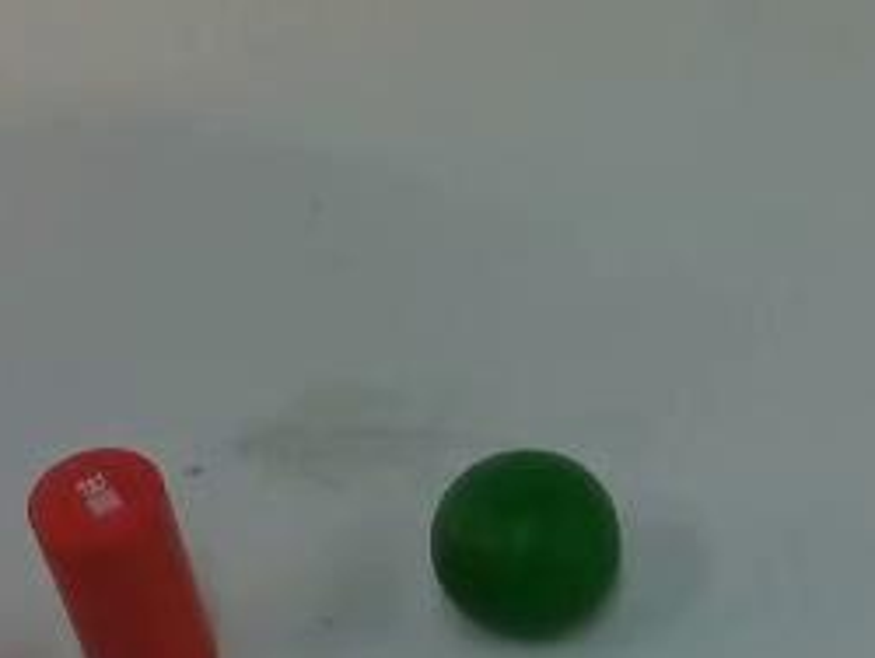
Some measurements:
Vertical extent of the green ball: 4 centimeters
